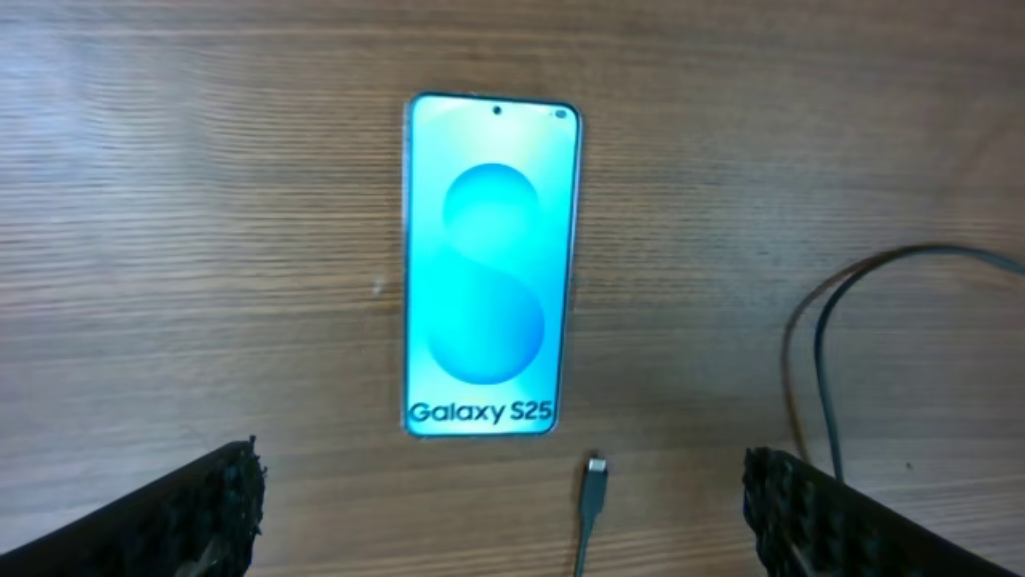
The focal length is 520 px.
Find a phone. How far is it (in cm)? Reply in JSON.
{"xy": [492, 146], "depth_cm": 20.9}
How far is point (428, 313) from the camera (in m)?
0.219
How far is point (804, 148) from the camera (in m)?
0.244
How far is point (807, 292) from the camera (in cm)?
26.1
